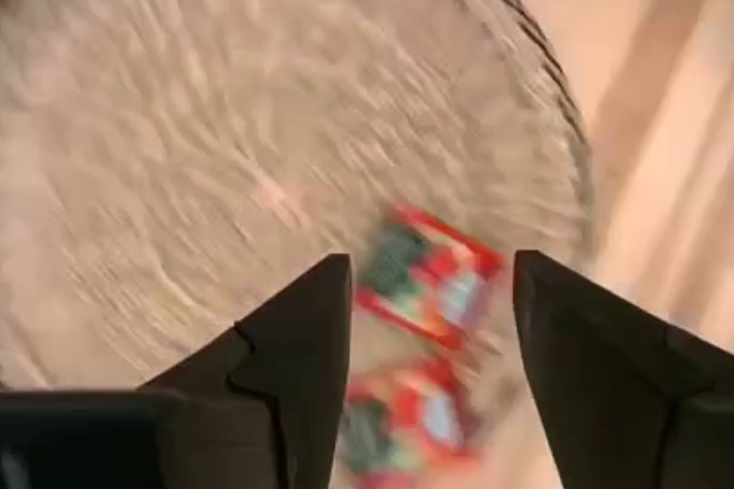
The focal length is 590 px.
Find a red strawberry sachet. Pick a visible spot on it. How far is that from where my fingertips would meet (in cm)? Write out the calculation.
Where the fingertips would meet: at (436, 283), depth ≈ 11.0 cm
Red strawberry sachet: at (424, 281), depth ≈ 34.8 cm
Forward = object depth − fingertip depth = 34.8 − 11.0 = 23.8 cm
Right of the fingertips ≈ 1.5 cm
Down from the fingertips ≈ 4.1 cm
Total distance = √(forward² + right² + down²) = √(23.8² + 1.5² + 4.1²) = 24.2 cm
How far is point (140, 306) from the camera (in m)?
0.326
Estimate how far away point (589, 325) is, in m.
0.075
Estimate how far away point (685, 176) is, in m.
0.383
